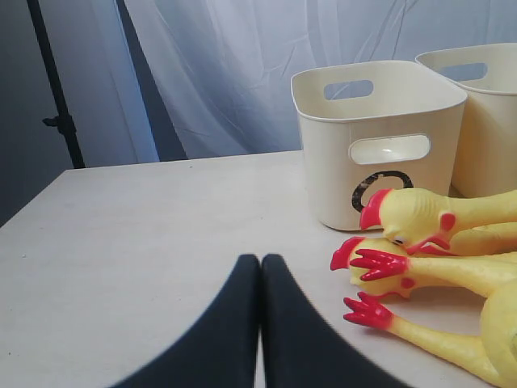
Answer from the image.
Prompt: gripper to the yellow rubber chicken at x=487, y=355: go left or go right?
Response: right

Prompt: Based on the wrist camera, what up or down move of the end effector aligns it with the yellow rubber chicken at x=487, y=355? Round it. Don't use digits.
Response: down by thirteen centimetres

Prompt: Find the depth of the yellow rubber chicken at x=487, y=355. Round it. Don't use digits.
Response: twenty-seven centimetres

